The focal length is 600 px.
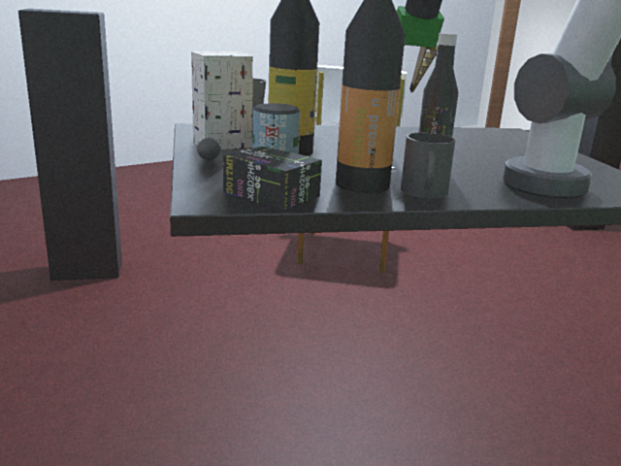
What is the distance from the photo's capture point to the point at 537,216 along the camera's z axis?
0.899 meters

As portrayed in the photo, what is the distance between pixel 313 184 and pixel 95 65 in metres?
1.672

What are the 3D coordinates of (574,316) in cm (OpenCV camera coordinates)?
(108.3, 34.0, 244.2)

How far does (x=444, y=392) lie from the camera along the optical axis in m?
1.922

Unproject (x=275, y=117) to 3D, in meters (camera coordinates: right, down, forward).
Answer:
(-0.054, -0.176, 0.924)

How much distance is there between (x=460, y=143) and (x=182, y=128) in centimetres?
59.1

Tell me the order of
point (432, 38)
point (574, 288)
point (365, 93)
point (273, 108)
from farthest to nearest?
point (574, 288), point (432, 38), point (273, 108), point (365, 93)

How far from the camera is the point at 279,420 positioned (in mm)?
1762

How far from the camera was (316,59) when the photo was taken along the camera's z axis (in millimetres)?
1067

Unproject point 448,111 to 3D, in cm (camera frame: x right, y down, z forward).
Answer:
(23.2, -20.5, 100.7)

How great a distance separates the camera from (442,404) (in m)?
1.866

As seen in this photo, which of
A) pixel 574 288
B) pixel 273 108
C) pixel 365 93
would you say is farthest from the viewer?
pixel 574 288

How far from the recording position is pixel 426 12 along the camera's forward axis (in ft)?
3.791

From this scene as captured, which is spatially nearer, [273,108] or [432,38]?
[273,108]

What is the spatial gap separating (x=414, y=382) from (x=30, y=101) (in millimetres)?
1702

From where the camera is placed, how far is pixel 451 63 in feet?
3.260

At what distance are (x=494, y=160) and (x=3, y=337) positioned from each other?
5.819 ft

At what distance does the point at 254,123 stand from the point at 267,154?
90 mm

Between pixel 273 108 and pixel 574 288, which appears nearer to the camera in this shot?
pixel 273 108

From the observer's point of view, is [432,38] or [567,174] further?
[432,38]

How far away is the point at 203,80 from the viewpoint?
106.7 cm

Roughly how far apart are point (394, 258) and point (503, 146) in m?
1.642

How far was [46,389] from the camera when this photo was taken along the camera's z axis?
6.069ft
